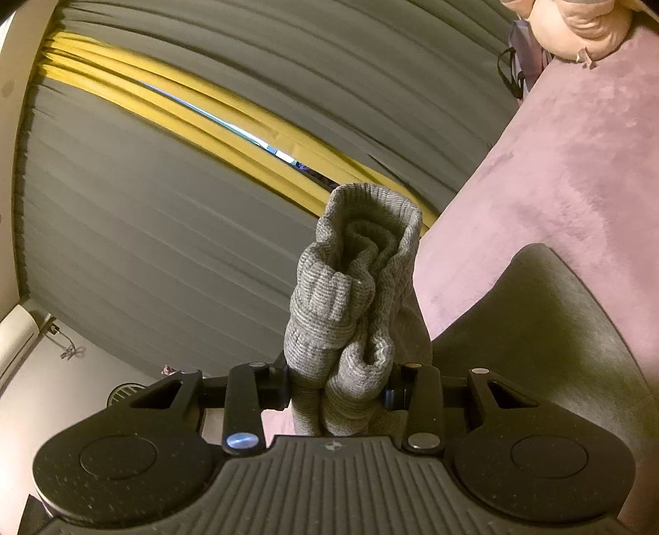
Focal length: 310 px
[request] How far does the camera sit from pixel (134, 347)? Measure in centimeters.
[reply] Depth: 157.2 cm.
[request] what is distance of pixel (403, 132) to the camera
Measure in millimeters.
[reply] Looks like 1087 mm.
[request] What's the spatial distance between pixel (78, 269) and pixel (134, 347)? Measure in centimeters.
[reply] About 60.5 cm.
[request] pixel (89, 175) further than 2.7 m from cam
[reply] No.
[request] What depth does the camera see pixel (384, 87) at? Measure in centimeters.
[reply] It's 99.8 cm away.
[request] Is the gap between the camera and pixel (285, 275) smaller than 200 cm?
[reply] Yes.
